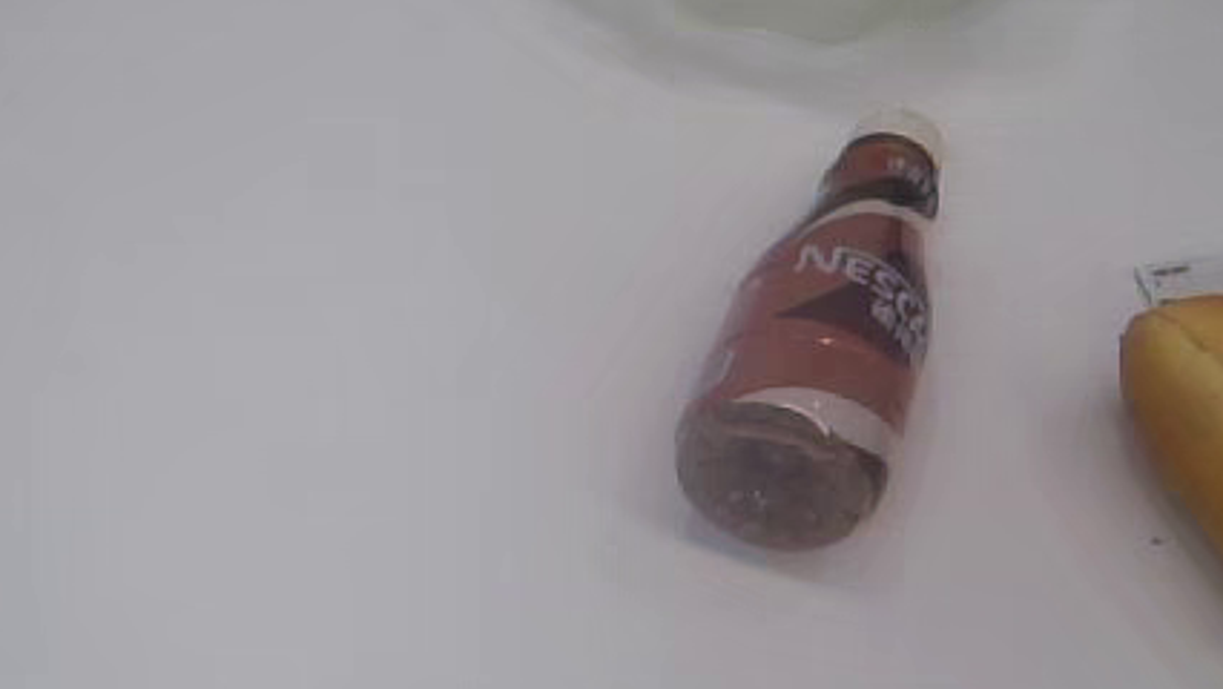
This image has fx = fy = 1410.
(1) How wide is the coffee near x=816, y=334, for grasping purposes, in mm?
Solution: 54 millimetres
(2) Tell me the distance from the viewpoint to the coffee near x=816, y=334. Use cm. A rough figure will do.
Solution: 38 centimetres
